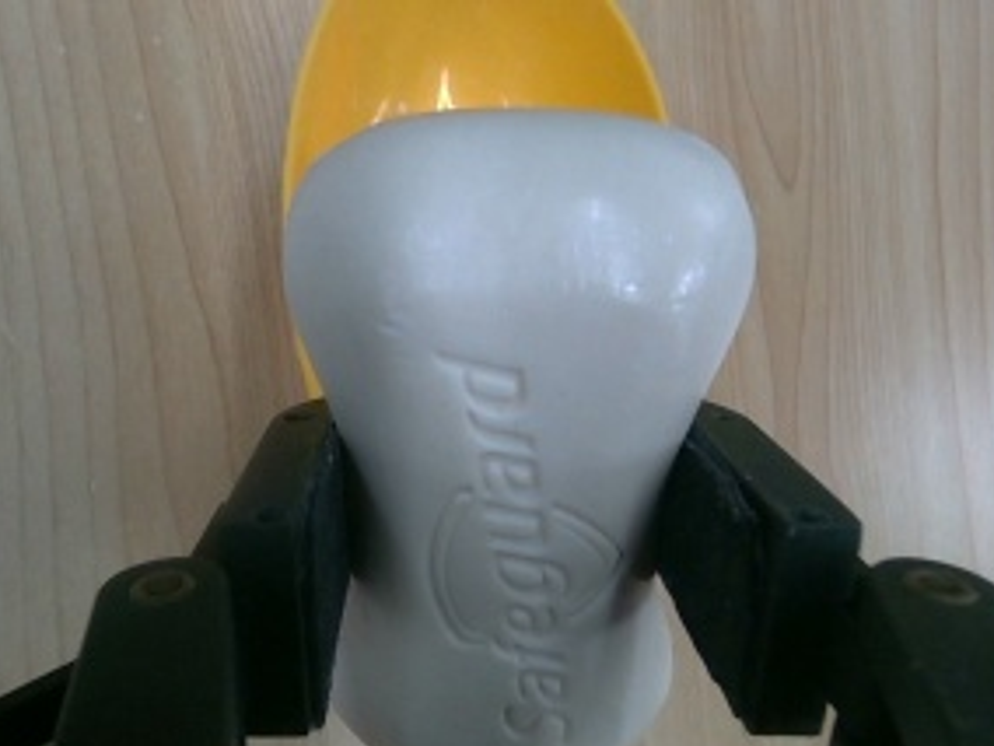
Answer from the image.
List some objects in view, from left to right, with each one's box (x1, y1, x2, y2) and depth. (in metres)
round metal object: [130, 567, 196, 606], 0.081 m
round metal object: [903, 567, 980, 606], 0.081 m

